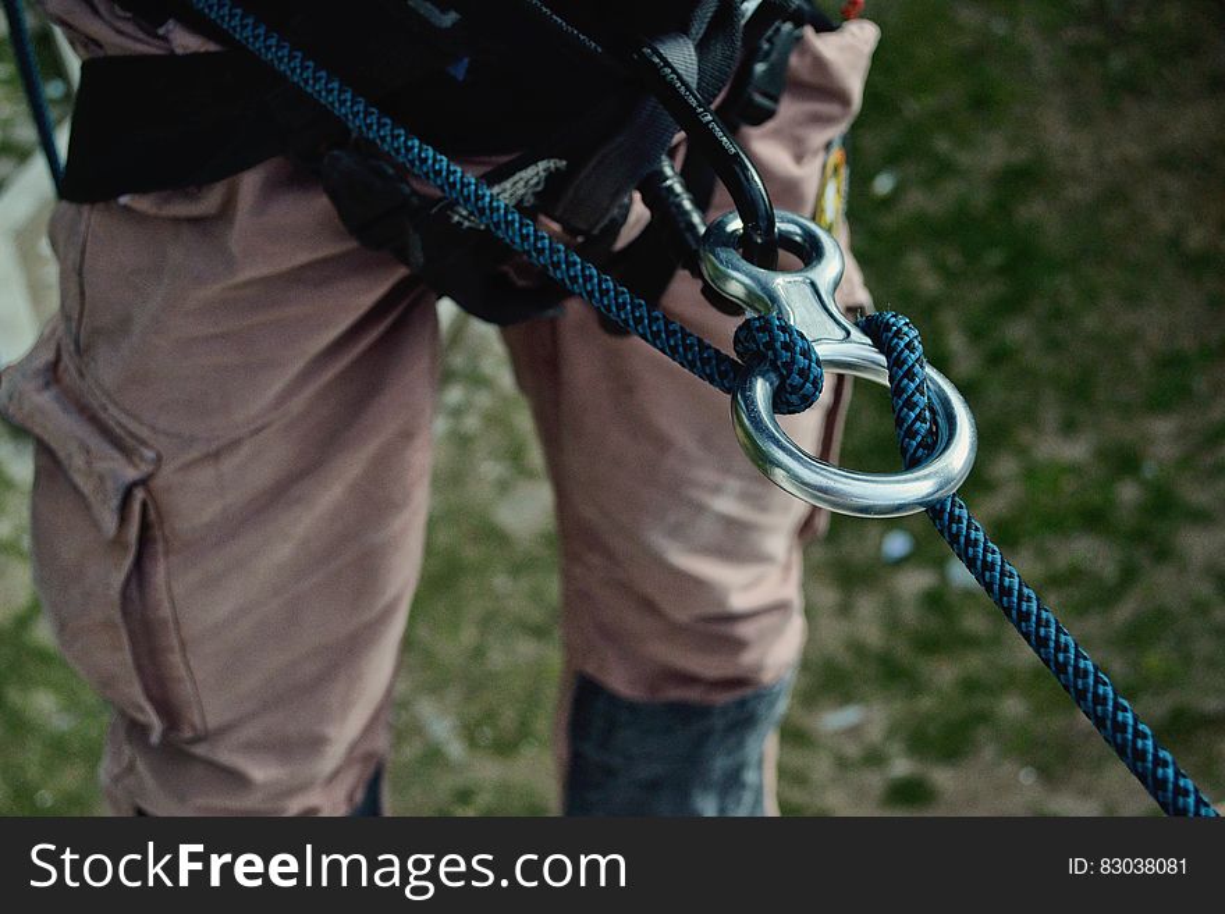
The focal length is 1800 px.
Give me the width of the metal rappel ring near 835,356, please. 65 mm.
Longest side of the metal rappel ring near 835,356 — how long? 140 mm.
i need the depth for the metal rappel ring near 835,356 734 mm.
